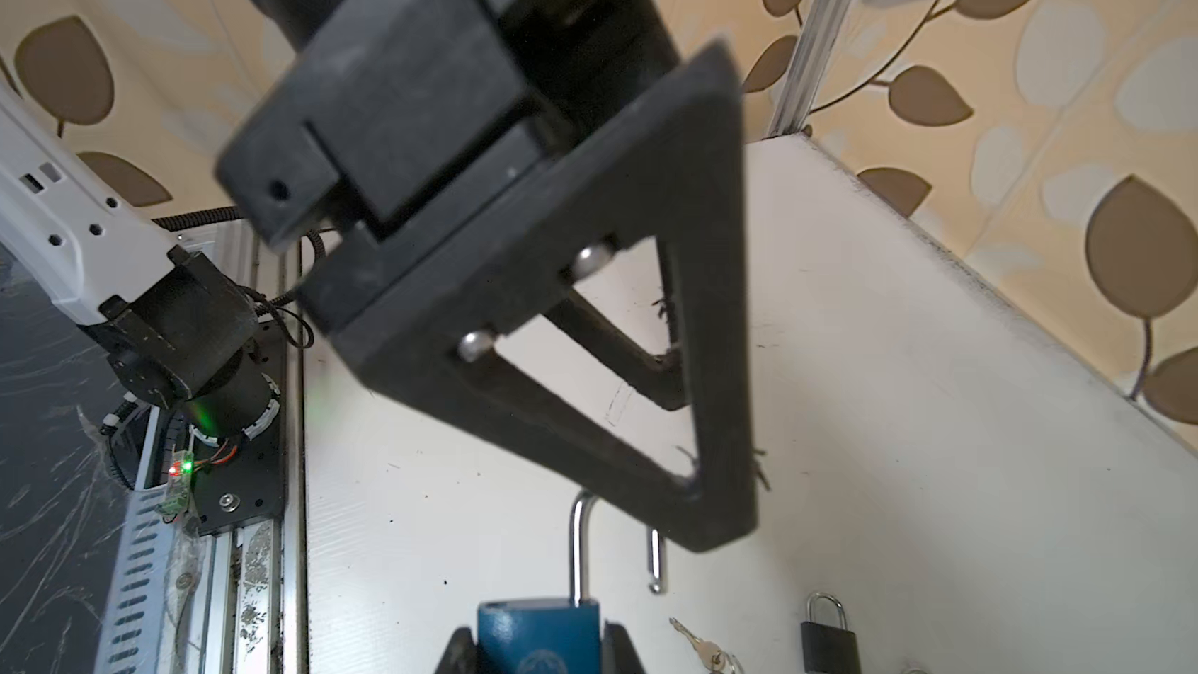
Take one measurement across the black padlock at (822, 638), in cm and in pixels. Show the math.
True size ≈ 3.5 cm
Endpoints: (801, 641), (855, 636)
Apparent size = √((855 − 801)² + (641 − 636)²) = 54 px
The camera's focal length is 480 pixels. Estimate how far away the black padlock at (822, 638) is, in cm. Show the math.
Distance from the camera = focal length × true size ÷ apparent size = 480 × 3.5 ÷ 54 = 31.1 cm
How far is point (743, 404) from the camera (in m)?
0.084
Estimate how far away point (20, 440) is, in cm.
40.8
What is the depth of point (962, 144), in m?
0.533
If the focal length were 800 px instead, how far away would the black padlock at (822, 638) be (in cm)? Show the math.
Distance from the camera = focal length × true size ÷ apparent size = 800 × 3.5 ÷ 54 = 51.9 cm
